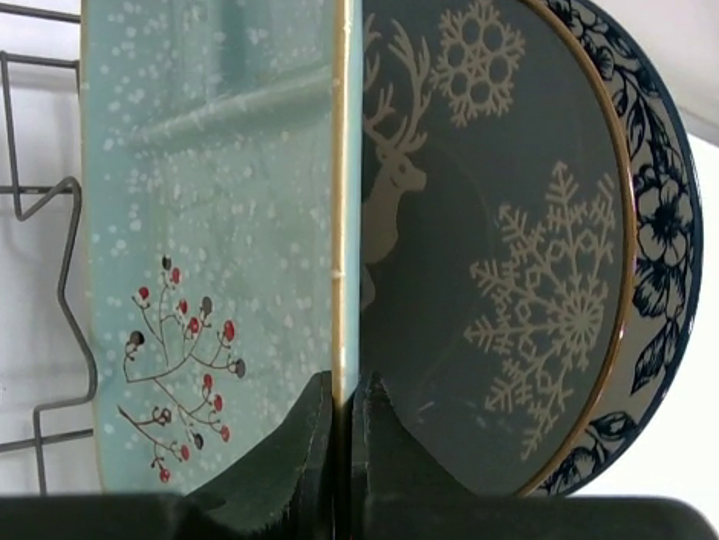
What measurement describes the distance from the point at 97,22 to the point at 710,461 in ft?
1.81

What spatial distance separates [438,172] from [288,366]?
99 millimetres

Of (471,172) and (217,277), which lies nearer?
(217,277)

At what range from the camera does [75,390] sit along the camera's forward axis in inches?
10.98

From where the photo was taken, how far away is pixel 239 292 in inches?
7.21

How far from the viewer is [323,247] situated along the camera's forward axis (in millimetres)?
160

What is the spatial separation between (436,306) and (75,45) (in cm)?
23.0

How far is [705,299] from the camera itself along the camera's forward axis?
550mm

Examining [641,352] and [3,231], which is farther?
[3,231]

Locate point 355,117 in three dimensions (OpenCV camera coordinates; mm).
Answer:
(-1, -34, 138)

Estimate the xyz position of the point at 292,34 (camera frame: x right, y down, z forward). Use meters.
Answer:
(-0.018, -0.062, 0.165)

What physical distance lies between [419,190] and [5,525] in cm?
21.2

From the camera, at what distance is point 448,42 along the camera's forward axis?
0.713 feet

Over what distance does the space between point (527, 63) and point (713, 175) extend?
1.668 feet

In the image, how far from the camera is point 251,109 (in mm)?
175

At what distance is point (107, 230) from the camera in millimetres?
211

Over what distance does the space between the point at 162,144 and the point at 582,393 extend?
153 mm

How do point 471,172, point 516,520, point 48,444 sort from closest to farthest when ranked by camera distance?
1. point 516,520
2. point 471,172
3. point 48,444

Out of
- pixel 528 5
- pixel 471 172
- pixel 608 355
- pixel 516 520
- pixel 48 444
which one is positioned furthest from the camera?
pixel 48 444

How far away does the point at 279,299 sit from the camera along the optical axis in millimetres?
172

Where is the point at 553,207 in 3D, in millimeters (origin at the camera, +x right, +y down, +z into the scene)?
(60, -19, 188)

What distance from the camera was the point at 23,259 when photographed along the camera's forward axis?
28.0 cm

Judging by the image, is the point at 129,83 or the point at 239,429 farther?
the point at 129,83
